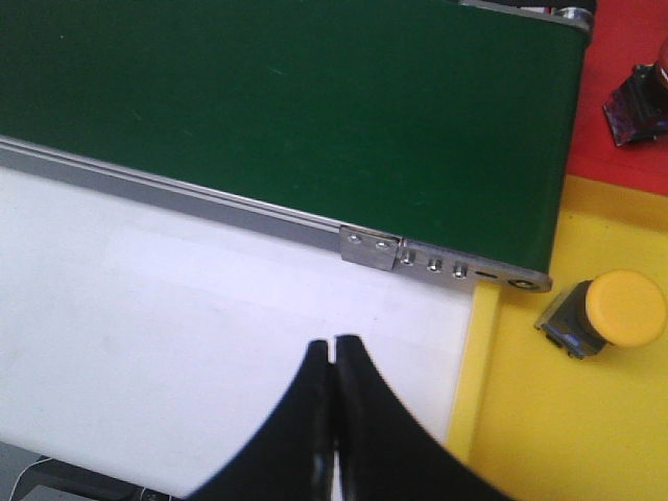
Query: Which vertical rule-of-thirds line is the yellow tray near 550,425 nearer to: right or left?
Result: right
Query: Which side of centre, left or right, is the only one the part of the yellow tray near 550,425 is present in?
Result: right
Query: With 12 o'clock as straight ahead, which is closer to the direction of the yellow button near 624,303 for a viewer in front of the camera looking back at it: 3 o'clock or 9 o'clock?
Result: 9 o'clock
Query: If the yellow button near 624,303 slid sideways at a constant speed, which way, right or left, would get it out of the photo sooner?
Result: right
